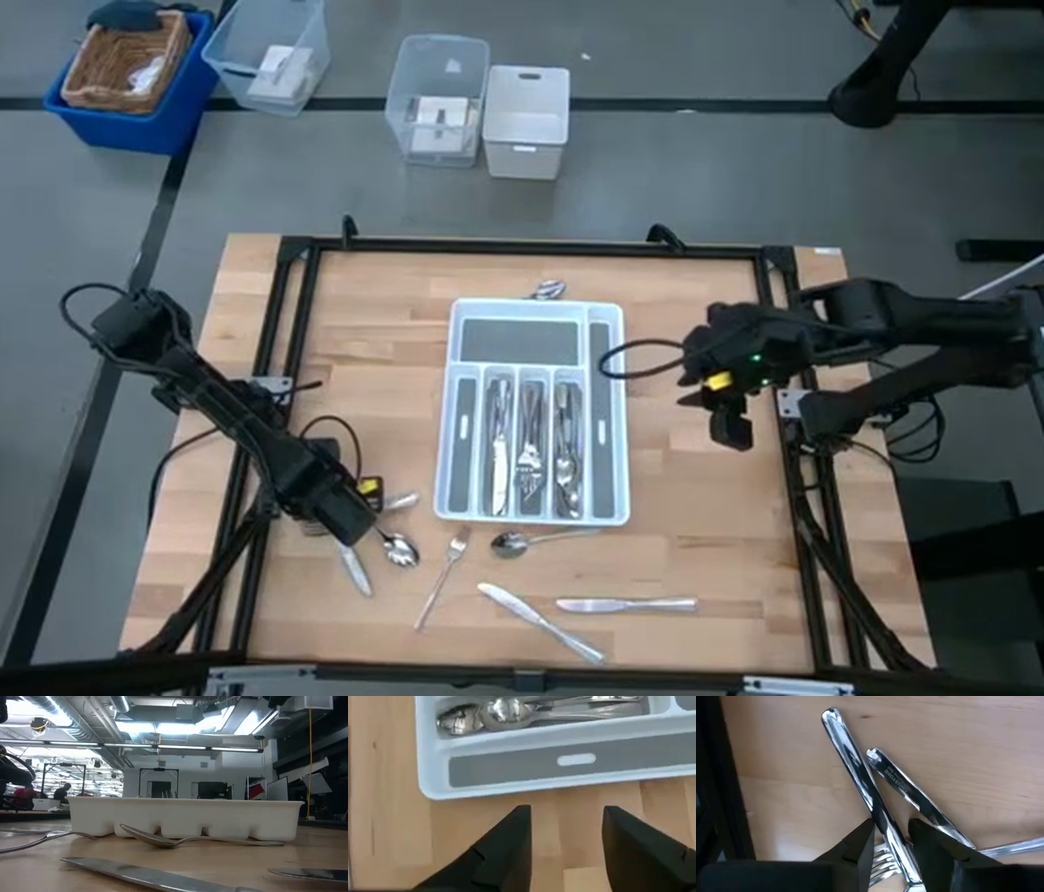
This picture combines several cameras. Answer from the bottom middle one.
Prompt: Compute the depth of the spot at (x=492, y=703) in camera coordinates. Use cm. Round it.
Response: 37

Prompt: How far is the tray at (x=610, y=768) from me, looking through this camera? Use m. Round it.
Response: 0.37

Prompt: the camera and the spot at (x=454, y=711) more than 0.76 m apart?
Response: No.

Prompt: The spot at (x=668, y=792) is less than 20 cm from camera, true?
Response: No.

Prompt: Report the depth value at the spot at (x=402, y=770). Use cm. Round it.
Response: 40

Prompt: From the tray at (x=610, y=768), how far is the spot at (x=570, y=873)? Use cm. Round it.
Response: 12

